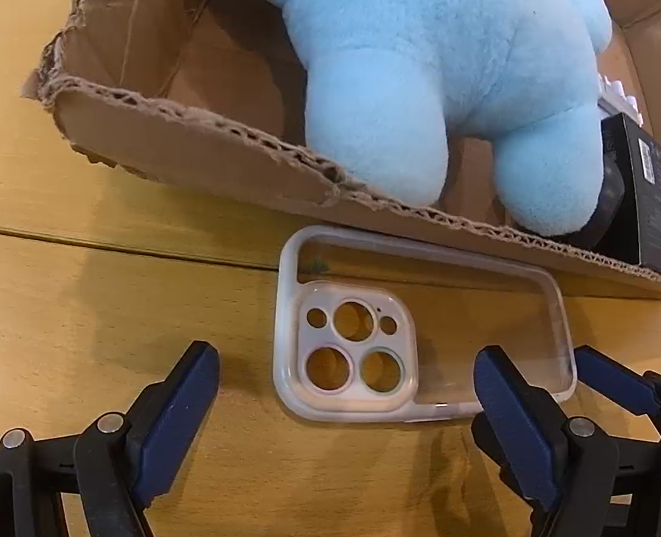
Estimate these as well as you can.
[request] Estimate depth: the spot at column 465, row 430. Report lengths in cm.
[reply] 11 centimeters.
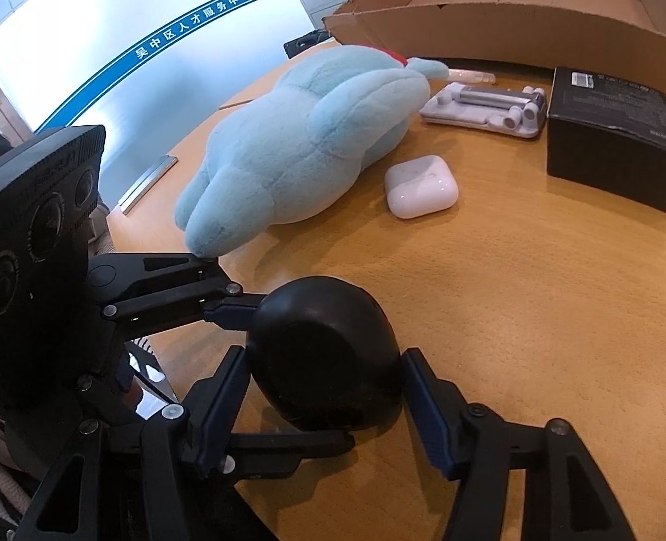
[request] Estimate depth: the spot at column 325, row 352. Report lengths in cm.
[reply] 10 centimeters.
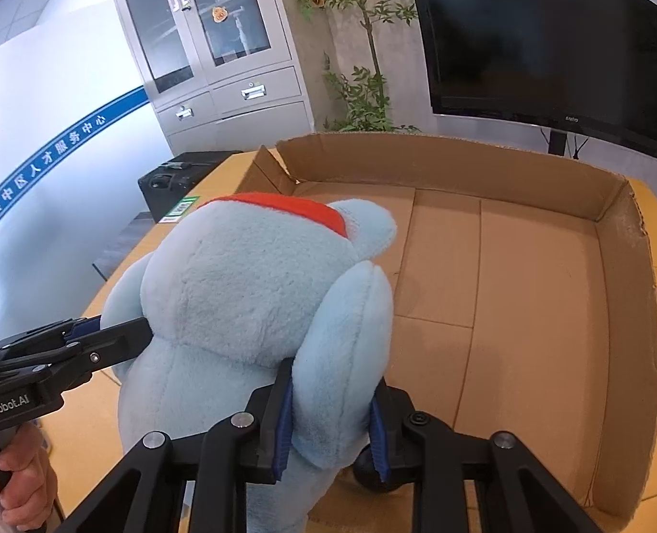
[request] Estimate depth: the spot at column 472, row 159. Report lengths in cm.
[reply] 28 centimeters.
